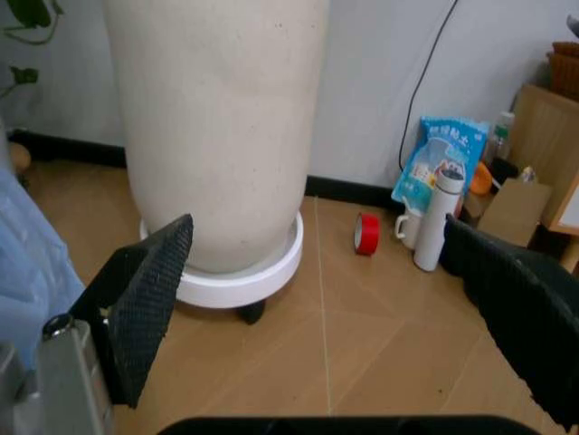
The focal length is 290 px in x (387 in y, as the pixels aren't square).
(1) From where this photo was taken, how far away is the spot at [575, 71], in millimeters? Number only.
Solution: 762
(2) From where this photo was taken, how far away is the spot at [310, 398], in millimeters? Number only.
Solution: 552
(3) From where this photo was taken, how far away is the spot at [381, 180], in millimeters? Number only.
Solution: 1051
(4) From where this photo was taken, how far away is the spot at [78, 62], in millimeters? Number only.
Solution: 939
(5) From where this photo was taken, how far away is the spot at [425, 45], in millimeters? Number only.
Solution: 883
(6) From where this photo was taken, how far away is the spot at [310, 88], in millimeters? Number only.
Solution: 527
